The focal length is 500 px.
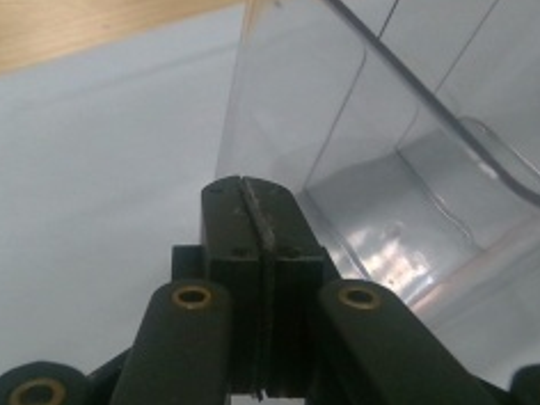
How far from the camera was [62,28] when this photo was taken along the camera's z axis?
22.8 centimetres

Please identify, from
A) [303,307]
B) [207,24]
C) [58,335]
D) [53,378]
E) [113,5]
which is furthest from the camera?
[113,5]

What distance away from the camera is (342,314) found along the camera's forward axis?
2.87 inches

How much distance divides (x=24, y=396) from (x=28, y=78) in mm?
159

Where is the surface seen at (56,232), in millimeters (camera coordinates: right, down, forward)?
(-68, 9, 151)

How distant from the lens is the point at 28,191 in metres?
0.156

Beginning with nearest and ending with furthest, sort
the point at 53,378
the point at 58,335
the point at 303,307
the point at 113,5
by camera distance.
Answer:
the point at 53,378 → the point at 303,307 → the point at 58,335 → the point at 113,5

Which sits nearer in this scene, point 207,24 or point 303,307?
point 303,307

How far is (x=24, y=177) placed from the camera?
0.158 meters

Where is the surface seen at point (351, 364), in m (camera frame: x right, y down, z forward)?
(0.010, 0.021, 0.066)

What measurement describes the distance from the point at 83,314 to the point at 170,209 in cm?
4.5

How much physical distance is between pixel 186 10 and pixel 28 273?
0.166 m

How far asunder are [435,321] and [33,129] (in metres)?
0.149

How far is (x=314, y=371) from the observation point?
82 millimetres

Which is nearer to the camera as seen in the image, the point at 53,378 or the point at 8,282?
the point at 53,378

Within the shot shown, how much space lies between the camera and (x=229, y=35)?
21.6 centimetres

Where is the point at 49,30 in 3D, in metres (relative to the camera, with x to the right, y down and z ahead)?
(-0.105, -0.082, 0.225)

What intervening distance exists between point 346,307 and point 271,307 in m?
0.014

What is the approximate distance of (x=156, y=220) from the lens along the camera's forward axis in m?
0.161

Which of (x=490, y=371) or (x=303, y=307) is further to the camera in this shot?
(x=490, y=371)

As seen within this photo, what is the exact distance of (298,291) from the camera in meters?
0.085

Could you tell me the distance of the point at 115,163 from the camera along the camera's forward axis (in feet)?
0.555

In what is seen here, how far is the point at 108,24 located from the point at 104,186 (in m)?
0.111
